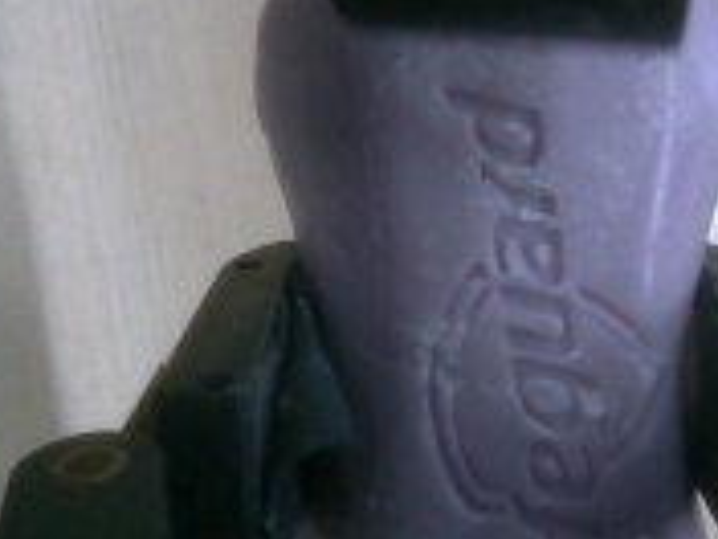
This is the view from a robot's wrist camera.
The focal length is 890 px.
[request] Work out how far pixel 361,153 is from the camera's viewpoint.
Options: 7.0 cm | 14.0 cm
[reply] 7.0 cm
[request] At what distance from the camera does pixel 630,300 appear?
Options: 7.1 cm | 14.7 cm
[reply] 7.1 cm
[request] How far away from the viewer does pixel 356,10 sit?
Options: 2.3 cm | 3.3 cm | 6.8 cm | 4.8 cm
[reply] 6.8 cm
[request] How far do you reckon pixel 389,140 is from pixel 646,483?
Options: 3.6 cm | 2.0 cm | 1.1 cm
[reply] 3.6 cm
[request] camera distance: pixel 148,116 less than pixel 389,140?
Options: No | Yes
[reply] No
[request] What's the z-distance of pixel 646,483 from the camera?
Options: 30.7 cm | 15.0 cm | 7.4 cm
[reply] 7.4 cm
[request] Distance of pixel 548,418 from the lens?
Options: 7.2 cm | 3.5 cm
[reply] 7.2 cm
